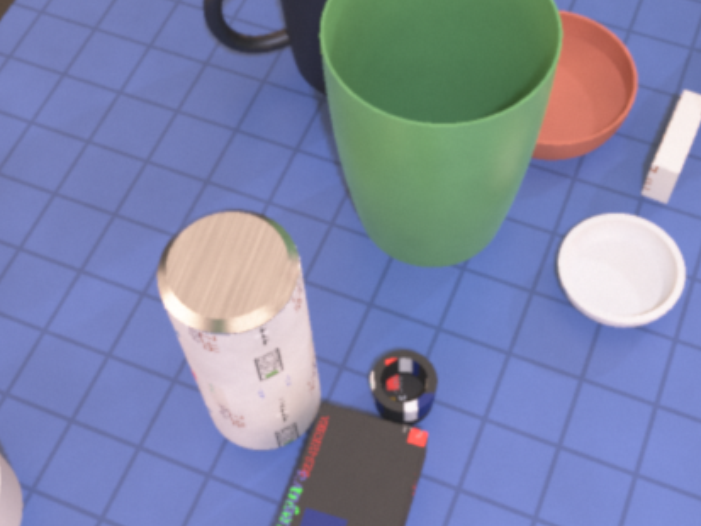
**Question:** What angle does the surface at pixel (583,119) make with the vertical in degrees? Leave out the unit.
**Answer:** 90

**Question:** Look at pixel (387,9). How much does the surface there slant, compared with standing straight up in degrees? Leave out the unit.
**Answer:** 2

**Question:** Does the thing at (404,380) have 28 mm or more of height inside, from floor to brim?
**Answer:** no

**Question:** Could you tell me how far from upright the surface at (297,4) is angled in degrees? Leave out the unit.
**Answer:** 1

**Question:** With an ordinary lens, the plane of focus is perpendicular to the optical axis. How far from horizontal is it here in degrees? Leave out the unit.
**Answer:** 29

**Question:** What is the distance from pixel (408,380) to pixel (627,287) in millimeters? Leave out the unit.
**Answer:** 120

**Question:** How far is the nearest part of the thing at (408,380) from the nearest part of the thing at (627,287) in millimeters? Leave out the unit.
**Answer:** 78

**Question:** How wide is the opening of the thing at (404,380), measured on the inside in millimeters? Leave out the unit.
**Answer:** 22

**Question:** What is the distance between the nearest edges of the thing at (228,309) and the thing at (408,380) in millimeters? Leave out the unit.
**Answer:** 24

